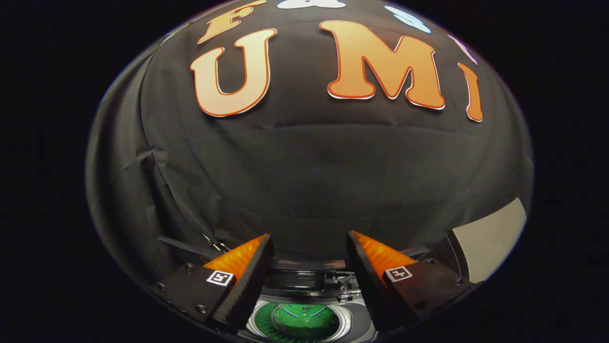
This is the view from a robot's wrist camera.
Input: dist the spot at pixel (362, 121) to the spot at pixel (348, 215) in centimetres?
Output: around 37.2 centimeters
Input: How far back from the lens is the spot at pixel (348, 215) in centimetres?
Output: around 53.2 centimeters
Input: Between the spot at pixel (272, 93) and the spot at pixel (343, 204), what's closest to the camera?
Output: the spot at pixel (272, 93)
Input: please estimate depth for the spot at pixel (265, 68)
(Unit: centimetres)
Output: around 29.0 centimeters
